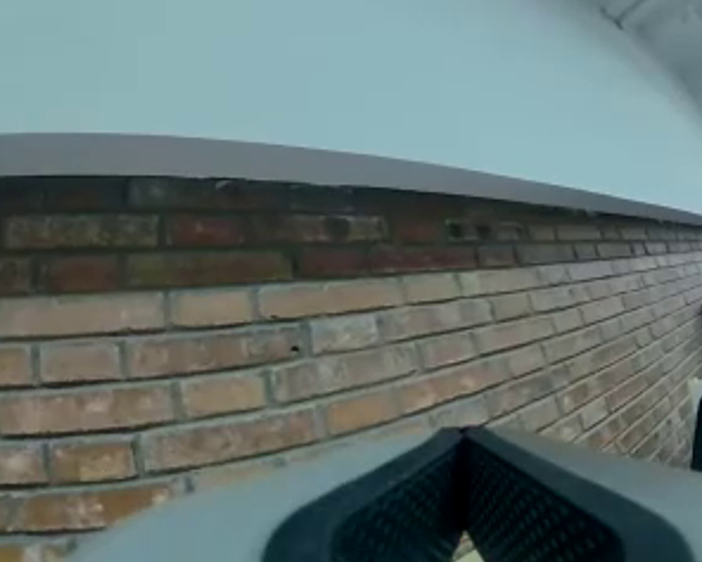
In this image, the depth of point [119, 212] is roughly 49 centimetres.
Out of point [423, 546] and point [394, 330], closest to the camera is point [423, 546].
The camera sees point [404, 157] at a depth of 51 centimetres.
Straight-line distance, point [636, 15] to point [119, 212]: 263 centimetres.
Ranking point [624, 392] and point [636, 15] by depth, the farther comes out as point [636, 15].
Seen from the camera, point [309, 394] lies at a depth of 51 centimetres.
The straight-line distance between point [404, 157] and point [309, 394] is 37 centimetres.
